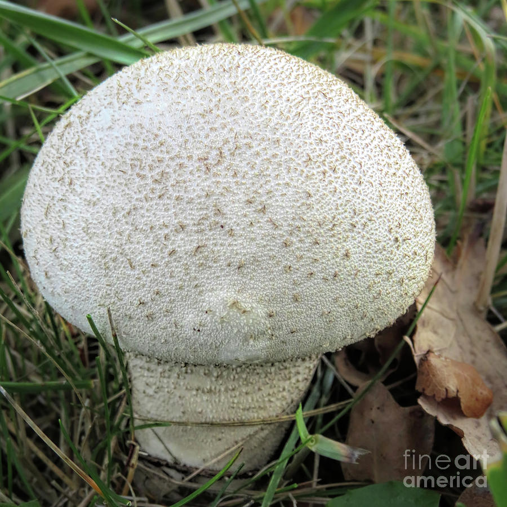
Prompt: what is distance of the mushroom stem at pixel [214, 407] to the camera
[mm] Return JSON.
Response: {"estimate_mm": 203}

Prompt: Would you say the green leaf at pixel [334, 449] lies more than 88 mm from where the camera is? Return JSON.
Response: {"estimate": true}

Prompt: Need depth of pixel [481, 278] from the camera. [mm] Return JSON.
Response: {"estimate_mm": 240}

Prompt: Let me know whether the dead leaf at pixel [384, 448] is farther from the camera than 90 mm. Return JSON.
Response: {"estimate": true}

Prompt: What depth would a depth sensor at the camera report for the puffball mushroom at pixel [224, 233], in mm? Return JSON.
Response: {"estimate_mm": 171}

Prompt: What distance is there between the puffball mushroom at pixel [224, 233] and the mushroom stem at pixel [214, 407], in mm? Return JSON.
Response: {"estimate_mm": 53}

